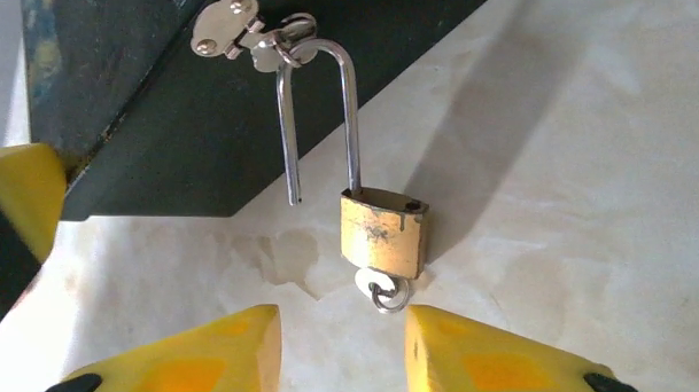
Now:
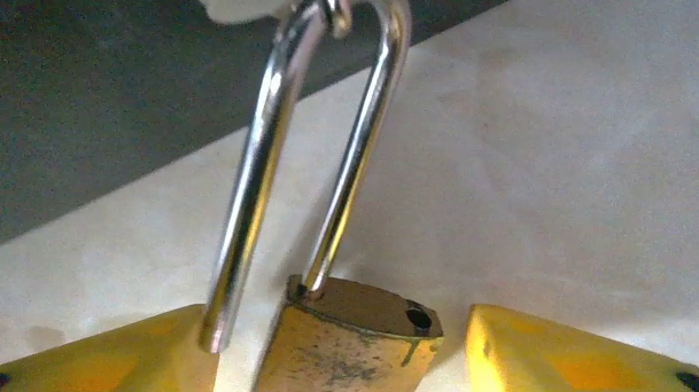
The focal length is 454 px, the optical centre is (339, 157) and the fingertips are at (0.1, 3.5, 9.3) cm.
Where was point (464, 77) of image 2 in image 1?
[442, 76]
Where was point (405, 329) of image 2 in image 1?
[398, 208]
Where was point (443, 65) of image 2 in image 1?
[431, 71]
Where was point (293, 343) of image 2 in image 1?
[347, 217]
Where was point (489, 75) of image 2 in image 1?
[456, 71]
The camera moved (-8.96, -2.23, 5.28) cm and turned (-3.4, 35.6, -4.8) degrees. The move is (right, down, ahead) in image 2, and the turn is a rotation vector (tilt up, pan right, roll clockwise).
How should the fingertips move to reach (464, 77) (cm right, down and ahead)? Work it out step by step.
Same point in image 1: (442, 76)
Lens distortion: small
With the camera's turn undone = (442, 76) rotated by (3.4, -35.6, 4.8) degrees = (156, 39)
Shift in x = 156 - 464 = -308 px
Pixels from centre = 156 - 339 = -183 px
Depth = (focal length · move right - pixels from centre · move ahead) / shift = (454 · (-8.96) - (-183) · 5.28) / (-308) = (-4067.84 - (-966.24)) / (-308) = -3101.6 / (-308) = 10.1 cm
Right of the camera = (x - centre x) · depth / focal length = (464 - 339) · 10.1 / 454 = 2.8 cm
Down from the camera = (y - centre y) · depth / focal length = (77 - 157) · 10.1 / 454 = -1.8 cm
From the fingertips = (right, down, depth) - fingertips = (2.8, -1.8, 10.1) - (0.1, 3.5, 9.3) = (2.7, -5.3, 0.8) cm
Between the fingers? no
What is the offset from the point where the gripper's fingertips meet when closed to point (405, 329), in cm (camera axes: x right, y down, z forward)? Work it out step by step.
Same point in image 1: (398, 208)
Lens distortion: small
With the camera's turn undone = (398, 208) rotated by (3.4, -35.6, 4.8) degrees = (92, 177)
Shift in x = 92 - 405 = -313 px
Pixels from centre = 92 - 339 = -247 px
Depth = (focal length · move right - pixels from centre · move ahead) / shift = (454 · (-8.96) - (-247) · 5.28) / (-313) = (-4067.84 - (-1304.16)) / (-313) = -2763.68 / (-313) = 8.8 cm
Right of the camera = (x - centre x) · depth / focal length = (405 - 339) · 8.8 / 454 = 1.3 cm
Down from the camera = (y - centre y) · depth / focal length = (329 - 157) · 8.8 / 454 = 3.3 cm
From the fingertips = (right, down, depth) - fingertips = (1.3, 3.3, 8.8) - (0.1, 3.5, 9.3) = (1.2, -0.2, -0.5) cm
Between the fingers? yes
